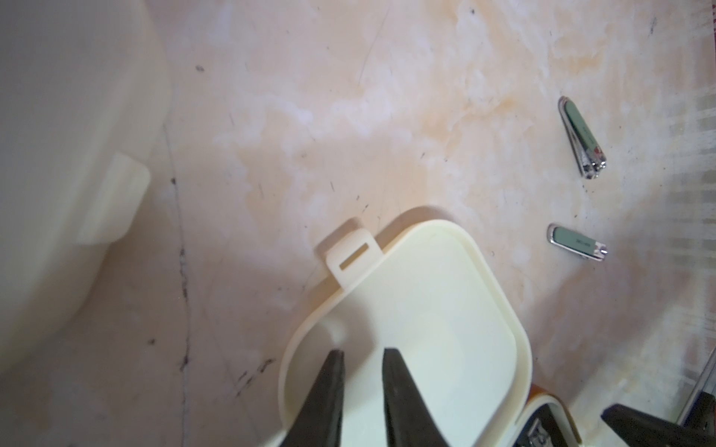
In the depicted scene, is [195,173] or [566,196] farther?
[566,196]

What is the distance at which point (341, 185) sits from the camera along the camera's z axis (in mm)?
99

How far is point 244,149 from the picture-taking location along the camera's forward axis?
8.3cm

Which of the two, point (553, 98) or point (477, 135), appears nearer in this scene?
point (477, 135)

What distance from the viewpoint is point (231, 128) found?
8.2 cm

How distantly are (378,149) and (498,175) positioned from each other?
0.077m

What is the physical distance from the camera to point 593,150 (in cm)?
16.8

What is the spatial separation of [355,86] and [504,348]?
150 millimetres

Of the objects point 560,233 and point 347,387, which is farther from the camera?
point 560,233

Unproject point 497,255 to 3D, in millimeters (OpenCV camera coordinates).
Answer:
(76, 18, 140)

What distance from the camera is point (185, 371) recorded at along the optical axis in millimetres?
78

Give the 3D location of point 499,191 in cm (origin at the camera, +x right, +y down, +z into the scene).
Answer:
(7.7, -1.5, 14.0)

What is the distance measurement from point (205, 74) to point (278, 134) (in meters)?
0.026

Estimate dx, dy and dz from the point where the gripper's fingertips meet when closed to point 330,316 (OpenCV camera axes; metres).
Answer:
(-0.012, -0.016, 0.002)

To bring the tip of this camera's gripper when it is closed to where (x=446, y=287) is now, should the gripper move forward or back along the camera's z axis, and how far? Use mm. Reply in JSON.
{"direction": "forward", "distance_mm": 27}

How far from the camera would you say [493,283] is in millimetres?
130

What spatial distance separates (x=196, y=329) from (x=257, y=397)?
0.031 meters

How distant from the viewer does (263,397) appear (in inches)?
3.46

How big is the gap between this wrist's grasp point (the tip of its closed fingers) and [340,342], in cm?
1.0

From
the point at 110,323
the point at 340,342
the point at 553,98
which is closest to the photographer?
the point at 110,323

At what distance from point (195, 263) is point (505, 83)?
0.169m

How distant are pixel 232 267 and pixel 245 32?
0.073 m

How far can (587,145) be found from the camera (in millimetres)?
165

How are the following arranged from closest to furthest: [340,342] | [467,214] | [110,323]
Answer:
[110,323] < [340,342] < [467,214]

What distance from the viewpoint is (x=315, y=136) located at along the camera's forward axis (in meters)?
0.094

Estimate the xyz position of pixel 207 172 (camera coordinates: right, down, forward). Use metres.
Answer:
(-0.048, -0.014, 0.079)

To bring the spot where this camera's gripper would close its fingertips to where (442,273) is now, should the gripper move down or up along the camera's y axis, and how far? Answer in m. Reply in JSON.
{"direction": "up", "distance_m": 0.027}
